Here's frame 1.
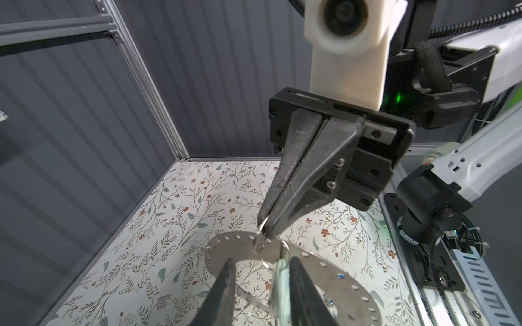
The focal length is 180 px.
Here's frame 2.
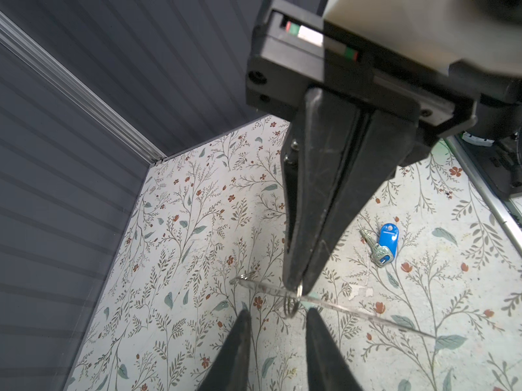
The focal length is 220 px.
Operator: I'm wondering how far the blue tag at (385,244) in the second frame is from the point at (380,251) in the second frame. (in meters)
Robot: 0.011 metres
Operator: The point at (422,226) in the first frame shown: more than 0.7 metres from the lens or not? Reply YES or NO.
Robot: NO
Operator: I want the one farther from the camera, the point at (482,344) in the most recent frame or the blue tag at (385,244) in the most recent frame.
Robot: The blue tag at (385,244) in the most recent frame
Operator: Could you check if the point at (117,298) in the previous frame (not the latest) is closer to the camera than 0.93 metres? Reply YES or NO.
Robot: YES
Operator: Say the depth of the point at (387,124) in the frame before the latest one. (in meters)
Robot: 0.123 metres
